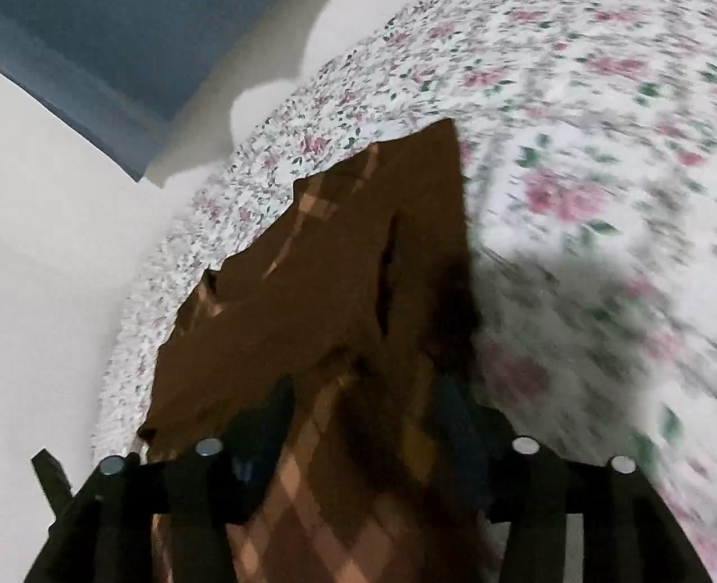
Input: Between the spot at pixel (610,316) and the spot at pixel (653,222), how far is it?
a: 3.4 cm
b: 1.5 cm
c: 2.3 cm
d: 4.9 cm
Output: d
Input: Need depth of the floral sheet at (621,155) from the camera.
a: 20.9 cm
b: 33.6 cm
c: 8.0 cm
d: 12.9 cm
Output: d
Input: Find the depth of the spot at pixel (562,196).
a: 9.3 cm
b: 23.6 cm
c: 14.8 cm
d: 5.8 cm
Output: c
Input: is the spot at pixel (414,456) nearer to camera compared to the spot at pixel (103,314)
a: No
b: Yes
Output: b
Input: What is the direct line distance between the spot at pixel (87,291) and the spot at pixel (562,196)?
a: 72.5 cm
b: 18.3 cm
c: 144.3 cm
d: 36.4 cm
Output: c
